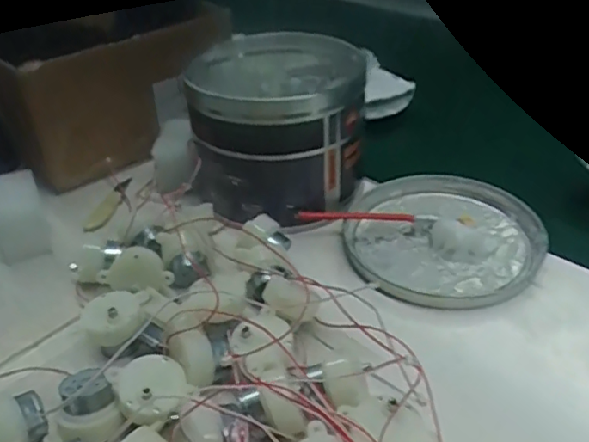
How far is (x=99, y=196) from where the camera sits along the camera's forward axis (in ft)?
1.545

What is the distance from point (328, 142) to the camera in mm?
389

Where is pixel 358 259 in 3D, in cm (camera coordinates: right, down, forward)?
(4.3, 2.6, 39.1)

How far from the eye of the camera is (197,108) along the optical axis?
39.9 centimetres

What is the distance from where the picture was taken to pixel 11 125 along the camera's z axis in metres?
0.581

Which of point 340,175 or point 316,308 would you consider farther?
point 340,175

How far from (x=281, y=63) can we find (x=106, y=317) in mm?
251

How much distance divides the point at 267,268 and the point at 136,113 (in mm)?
235

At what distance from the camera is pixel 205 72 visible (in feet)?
1.493

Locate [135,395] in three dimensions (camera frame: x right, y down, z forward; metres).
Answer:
(-0.074, 0.082, 0.273)

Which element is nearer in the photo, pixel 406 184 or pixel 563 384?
pixel 563 384

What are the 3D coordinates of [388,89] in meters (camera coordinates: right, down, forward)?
(0.086, -0.120, 0.537)

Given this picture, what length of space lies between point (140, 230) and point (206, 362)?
127 mm

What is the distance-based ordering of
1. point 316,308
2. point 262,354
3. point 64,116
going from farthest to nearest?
point 64,116
point 316,308
point 262,354

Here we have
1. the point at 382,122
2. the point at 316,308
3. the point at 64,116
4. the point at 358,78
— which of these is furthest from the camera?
the point at 382,122

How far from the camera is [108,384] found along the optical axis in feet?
0.922

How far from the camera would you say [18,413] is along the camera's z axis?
0.915 feet

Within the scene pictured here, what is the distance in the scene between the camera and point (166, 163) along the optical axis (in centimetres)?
47.4

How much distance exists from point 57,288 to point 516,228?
1.139 ft

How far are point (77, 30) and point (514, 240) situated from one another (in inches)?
16.74

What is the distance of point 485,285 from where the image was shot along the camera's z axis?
1.204ft

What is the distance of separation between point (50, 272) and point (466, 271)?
0.985 feet

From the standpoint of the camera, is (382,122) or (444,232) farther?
(382,122)
